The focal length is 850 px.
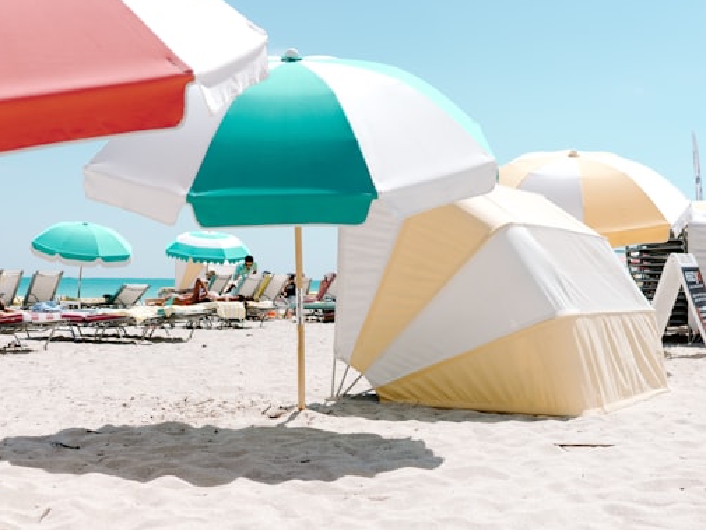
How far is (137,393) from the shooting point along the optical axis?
7.95 meters

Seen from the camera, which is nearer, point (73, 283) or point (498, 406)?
point (498, 406)

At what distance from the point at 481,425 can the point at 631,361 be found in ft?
6.83

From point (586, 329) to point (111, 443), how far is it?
3.63 m

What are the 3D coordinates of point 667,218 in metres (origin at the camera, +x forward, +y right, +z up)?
(10.40, 3.89, 0.57)

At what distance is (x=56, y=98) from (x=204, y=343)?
1118 centimetres

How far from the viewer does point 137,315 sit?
13466 millimetres

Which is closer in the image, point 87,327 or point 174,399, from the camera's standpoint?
point 174,399

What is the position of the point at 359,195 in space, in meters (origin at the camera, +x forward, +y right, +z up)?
(4.79, 0.04, 0.39)

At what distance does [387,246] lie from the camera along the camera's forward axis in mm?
7039

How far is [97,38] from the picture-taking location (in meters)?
2.90

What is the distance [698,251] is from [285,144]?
9.65m

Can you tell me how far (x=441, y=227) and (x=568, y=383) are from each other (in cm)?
159

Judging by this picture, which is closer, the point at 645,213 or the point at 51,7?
the point at 51,7

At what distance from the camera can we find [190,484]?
14.5 ft

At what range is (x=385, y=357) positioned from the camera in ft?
23.0

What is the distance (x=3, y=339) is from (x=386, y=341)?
29.3ft

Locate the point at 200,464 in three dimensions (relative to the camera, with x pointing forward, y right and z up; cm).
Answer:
(483, -86, -113)

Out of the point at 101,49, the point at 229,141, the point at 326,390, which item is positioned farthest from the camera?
the point at 326,390

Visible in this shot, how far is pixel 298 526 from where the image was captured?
3.74 meters

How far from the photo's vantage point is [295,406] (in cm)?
695

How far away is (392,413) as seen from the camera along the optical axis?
258 inches

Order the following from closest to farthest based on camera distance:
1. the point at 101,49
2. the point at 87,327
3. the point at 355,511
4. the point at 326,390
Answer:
the point at 101,49, the point at 355,511, the point at 326,390, the point at 87,327
